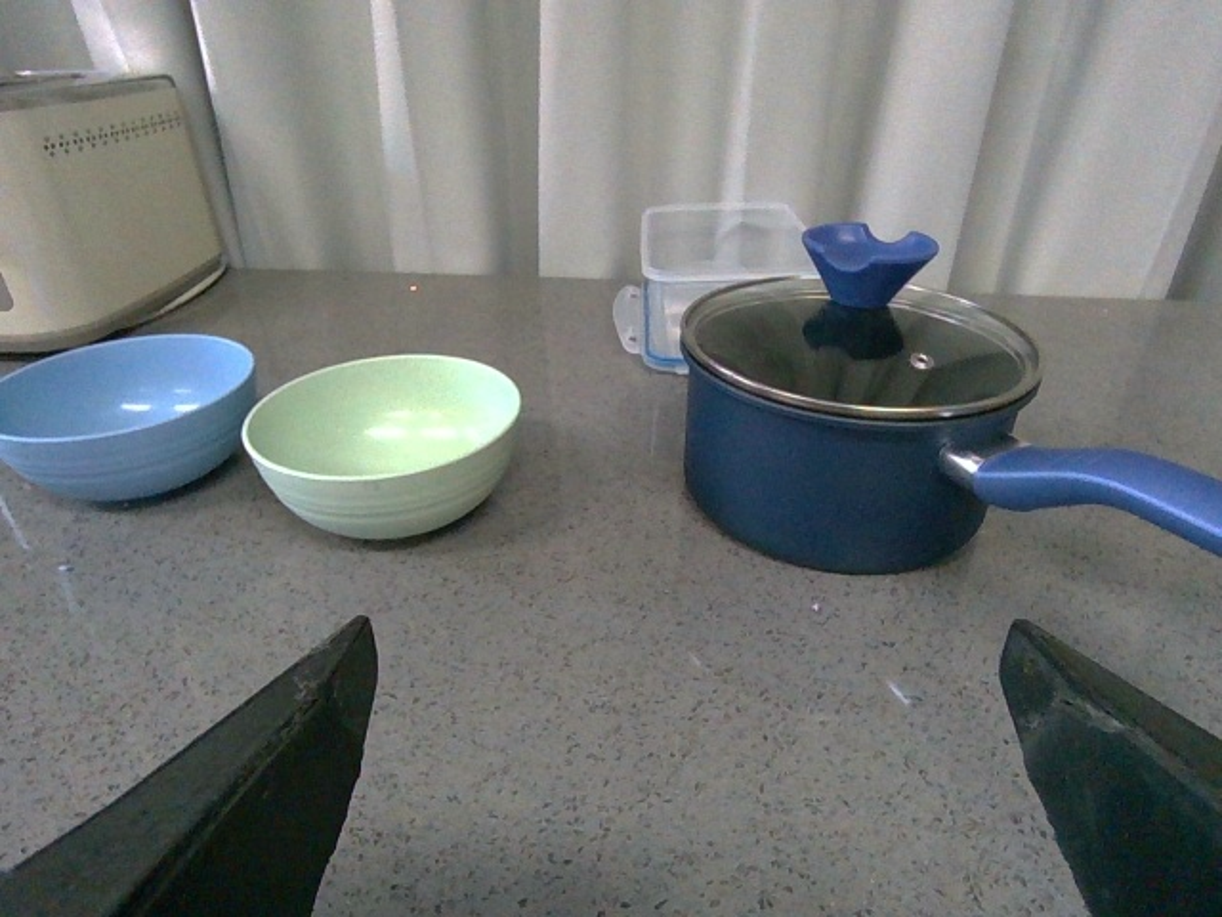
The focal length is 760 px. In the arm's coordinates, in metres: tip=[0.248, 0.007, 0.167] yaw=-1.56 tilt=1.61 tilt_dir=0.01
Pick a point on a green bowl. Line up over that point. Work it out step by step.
Green bowl: pixel (379, 447)
Where the gripper would land: below the image
Offset right in the image ≈ -0.144 m
Offset up in the image ≈ 0.308 m
Image right, in the arm's axes = (cos(yaw), sin(yaw)) = (cos(-1.56), sin(-1.56)) = (0.011, -1.000)
Image up, in the arm's axes = (-sin(yaw), cos(yaw)) = (1.000, 0.011)
Move = offset right × image right + offset up × image up = -0.144 × (0.011, -1.000) + 0.308 × (1.000, 0.011) = (0.306, 0.147) m
New position = tip + move = (0.248, 0.007) + (0.306, 0.147) = (0.554, 0.154) m
Length of the move = √(0.306² + 0.147²) = 0.339 m
Lined up to begin with (within 0.02 m)? 0.339 ≥ 0.02, so no
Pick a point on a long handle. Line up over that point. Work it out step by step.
Long handle: pixel (1169, 495)
Where the gripper would land: below the image
Offset right in the image ≈ 0.168 m
Offset up in the image ≈ 0.131 m
Image right, in the arm's axes = (cos(yaw), sin(yaw)) = (cos(-1.56), sin(-1.56)) = (0.011, -1.000)
Image up, in the arm's axes = (-sin(yaw), cos(yaw)) = (1.000, 0.011)
Move = offset right × image right + offset up × image up = 0.168 × (0.011, -1.000) + 0.131 × (1.000, 0.011) = (0.133, -0.167) m
New position = tip + move = (0.248, 0.007) + (0.133, -0.167) = (0.381, -0.160) m
Length of the move = √(0.133² + (-0.167)²) = 0.213 m
Lined up to begin with (within 0.02 m)? 0.213 ≥ 0.02, so no
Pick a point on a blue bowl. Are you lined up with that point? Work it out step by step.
Blue bowl: pixel (90, 447)
Where the gripper would land: below the image
Offset right in the image ≈ -0.257 m
Offset up in the image ≈ 0.241 m
Image right, in the arm's axes = (cos(yaw), sin(yaw)) = (cos(-1.56), sin(-1.56)) = (0.011, -1.000)
Image up, in the arm's axes = (-sin(yaw), cos(yaw)) = (1.000, 0.011)
Move = offset right × image right + offset up × image up = -0.257 × (0.011, -1.000) + 0.241 × (1.000, 0.011) = (0.238, 0.260) m
New position = tip + move = (0.248, 0.007) + (0.238, 0.260) = (0.486, 0.267) m
Length of the move = √(0.238² + 0.260²) = 0.352 m
Lined up (within 0.02 m)? 0.352 ≥ 0.02, so no
